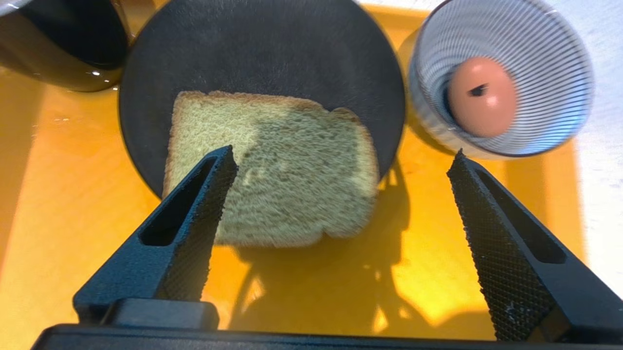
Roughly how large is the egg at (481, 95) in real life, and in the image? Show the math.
Real span ≈ 5.6 cm
Edges: (475, 57), (489, 137)
Span in pixels = √((489 − 475)² + (137 − 57)²) = 81 px
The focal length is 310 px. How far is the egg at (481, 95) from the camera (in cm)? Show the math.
Distance = focal length × real span ÷ span in pixels = 310 × 5.6 ÷ 81 = 21.4 cm
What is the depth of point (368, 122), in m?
0.23
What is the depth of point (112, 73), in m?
0.22
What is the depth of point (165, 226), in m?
0.09
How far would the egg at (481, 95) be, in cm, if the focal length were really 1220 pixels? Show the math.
Distance = focal length × real span ÷ span in pixels = 1220 × 5.6 ÷ 81 = 84.3 cm
